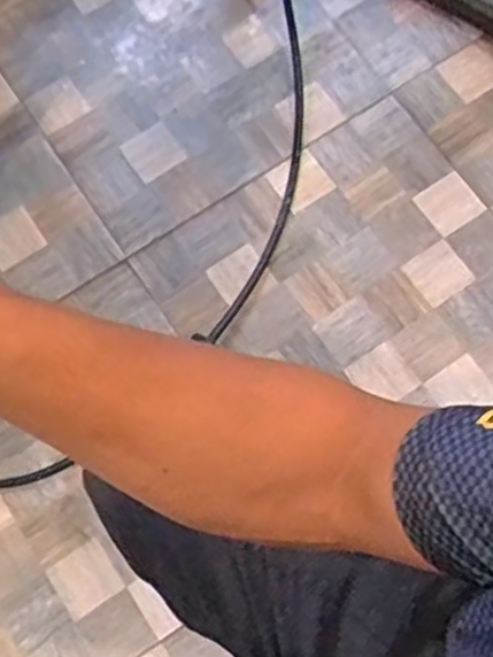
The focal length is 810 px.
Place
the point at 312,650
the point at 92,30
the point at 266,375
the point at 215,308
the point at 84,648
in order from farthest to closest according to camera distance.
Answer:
1. the point at 92,30
2. the point at 215,308
3. the point at 84,648
4. the point at 312,650
5. the point at 266,375

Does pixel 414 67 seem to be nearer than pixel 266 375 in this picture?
No

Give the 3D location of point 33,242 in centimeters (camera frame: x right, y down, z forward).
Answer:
(-26.2, -10.5, 102.2)

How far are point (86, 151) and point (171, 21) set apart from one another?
0.713 ft

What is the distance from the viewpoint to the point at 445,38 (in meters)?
1.07

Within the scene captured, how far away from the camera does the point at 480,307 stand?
95.4 cm

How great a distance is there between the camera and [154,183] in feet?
3.39

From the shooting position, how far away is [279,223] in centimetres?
100.9

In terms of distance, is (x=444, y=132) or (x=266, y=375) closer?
(x=266, y=375)

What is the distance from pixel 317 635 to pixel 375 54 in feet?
2.56

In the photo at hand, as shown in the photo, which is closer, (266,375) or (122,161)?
(266,375)

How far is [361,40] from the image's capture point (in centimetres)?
108.0

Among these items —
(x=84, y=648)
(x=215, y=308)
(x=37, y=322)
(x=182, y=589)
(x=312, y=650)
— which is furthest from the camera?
(x=215, y=308)

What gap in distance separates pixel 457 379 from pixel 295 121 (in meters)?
0.39

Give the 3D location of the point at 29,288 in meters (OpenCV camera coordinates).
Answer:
(-0.263, -0.047, 1.003)

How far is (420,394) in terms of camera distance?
92.8cm

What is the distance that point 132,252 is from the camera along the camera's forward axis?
100.8 cm

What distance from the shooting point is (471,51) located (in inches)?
41.95

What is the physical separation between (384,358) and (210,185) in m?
0.31

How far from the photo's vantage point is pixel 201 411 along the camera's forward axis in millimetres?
328

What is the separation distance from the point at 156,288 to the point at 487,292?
39.7cm

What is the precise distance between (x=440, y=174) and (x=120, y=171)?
0.40m

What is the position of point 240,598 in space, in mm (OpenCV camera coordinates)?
(-4, 202, 599)
